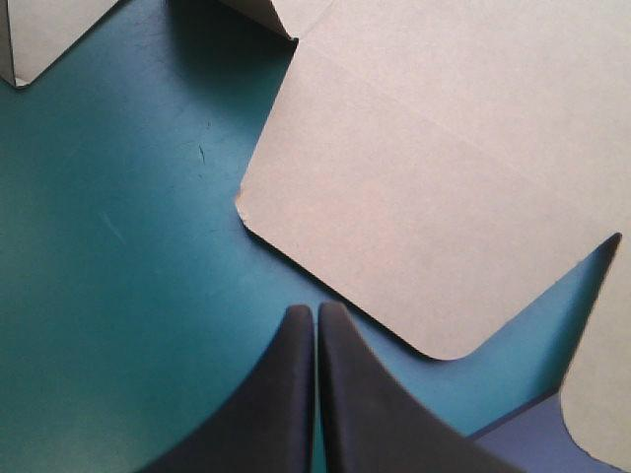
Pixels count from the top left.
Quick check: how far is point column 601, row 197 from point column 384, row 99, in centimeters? The vector from point column 601, row 197 to point column 384, row 99 has a length of 11.7 cm.
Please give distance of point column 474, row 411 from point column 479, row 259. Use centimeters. The straight-line distance between point column 474, row 411 and point column 479, row 259 is 6.6 cm.
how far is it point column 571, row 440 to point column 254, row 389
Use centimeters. As the crow flies, point column 571, row 440 to point column 254, row 389 is 18.5 cm.
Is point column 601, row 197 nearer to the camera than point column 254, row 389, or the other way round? Between point column 254, row 389 and point column 601, row 197, the one that comes first in depth is point column 254, row 389.
